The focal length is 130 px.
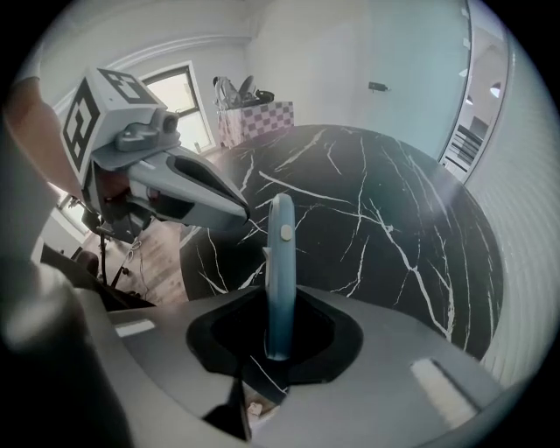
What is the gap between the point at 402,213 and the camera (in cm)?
16.4

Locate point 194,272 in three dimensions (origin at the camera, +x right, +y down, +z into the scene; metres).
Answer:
(-0.105, 0.063, 0.138)

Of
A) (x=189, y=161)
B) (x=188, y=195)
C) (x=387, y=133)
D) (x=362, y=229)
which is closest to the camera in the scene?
(x=188, y=195)

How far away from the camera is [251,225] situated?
175 millimetres

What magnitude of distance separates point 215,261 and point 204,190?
9.0cm

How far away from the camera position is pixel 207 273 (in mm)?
137

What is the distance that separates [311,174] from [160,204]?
23.3 centimetres

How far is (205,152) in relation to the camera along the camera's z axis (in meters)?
2.433

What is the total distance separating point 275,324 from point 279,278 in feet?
0.098

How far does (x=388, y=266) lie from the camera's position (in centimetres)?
11.9

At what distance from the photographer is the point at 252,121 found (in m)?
1.119

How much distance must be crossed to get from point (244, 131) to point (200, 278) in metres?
1.412

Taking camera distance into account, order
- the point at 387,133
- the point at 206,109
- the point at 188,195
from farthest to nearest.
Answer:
the point at 206,109
the point at 387,133
the point at 188,195

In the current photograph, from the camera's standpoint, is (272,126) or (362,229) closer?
(362,229)

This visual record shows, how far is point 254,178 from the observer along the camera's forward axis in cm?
24.7

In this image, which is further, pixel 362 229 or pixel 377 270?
pixel 362 229

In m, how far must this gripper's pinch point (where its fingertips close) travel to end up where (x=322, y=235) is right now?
0.083

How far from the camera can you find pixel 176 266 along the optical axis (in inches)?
36.60

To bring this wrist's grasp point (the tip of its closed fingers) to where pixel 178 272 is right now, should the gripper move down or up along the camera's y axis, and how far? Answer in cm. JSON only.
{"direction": "down", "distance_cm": 38.1}

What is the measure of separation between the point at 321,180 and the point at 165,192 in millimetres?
222

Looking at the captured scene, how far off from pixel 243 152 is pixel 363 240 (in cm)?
36.7

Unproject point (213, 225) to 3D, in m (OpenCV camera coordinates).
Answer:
(-0.059, 0.004, 0.107)

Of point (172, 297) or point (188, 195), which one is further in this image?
point (172, 297)

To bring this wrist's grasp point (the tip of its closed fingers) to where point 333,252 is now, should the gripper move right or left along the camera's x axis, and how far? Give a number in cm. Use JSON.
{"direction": "right", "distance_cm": 6.7}

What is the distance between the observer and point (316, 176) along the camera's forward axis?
23.4 centimetres

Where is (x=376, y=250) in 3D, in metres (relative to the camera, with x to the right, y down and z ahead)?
(0.114, 0.036, 0.134)

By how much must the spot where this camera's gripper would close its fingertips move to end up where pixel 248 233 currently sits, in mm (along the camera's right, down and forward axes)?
(-34, -37, 61)
